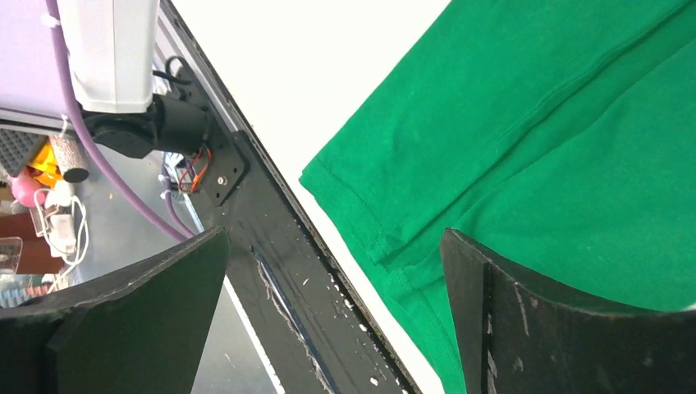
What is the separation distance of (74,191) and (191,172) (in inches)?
15.18

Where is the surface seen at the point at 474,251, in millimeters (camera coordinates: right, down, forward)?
(41, 18, 110)

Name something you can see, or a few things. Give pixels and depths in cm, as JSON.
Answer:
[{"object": "black base rail", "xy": [279, 254], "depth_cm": 35.7}]

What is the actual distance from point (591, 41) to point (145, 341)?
26.4cm

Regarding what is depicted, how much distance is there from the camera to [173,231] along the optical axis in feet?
1.38

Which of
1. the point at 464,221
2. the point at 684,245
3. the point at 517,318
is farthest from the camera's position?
the point at 464,221

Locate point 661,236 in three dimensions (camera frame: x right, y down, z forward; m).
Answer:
(0.171, 0.023, 0.188)

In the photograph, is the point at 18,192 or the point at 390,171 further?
the point at 18,192

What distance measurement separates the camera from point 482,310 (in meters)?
0.10

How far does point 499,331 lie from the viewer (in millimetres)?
89

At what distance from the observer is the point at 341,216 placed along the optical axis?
30.9 centimetres

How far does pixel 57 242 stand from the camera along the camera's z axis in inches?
24.50

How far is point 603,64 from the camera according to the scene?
203mm

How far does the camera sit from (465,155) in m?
0.25

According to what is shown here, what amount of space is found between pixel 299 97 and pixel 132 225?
364 millimetres

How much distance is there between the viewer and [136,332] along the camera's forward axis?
0.282ft

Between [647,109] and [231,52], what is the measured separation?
1.304 feet

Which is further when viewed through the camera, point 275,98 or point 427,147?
point 275,98
